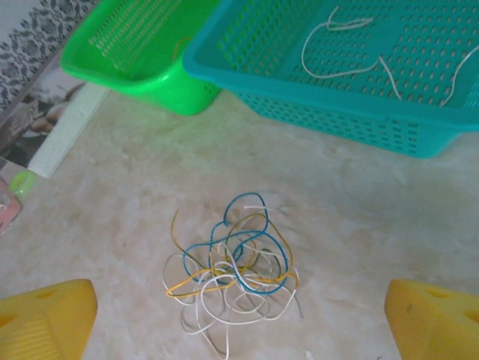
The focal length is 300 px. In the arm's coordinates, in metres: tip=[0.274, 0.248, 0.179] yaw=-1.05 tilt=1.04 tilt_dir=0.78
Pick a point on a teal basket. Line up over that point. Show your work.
Teal basket: pixel (245, 52)
Where the gripper would land: (326, 331)
Offset right in the image ≈ -0.035 m
Offset up in the image ≈ 0.271 m
Image right, in the arm's axes = (cos(yaw), sin(yaw)) = (cos(-1.05), sin(-1.05)) = (0.498, -0.867)
Image up, in the arm's axes = (-sin(yaw), cos(yaw)) = (0.867, 0.498)
Move = offset right × image right + offset up × image up = -0.035 × (0.498, -0.867) + 0.271 × (0.867, 0.498) = (0.218, 0.165) m
Target = tip + move = (0.274, 0.248) + (0.218, 0.165) = (0.492, 0.413) m
Length of the move = √(0.218² + 0.165²) = 0.273 m
Lined up already (within 0.02 m)? 0.273 ≥ 0.02, so no
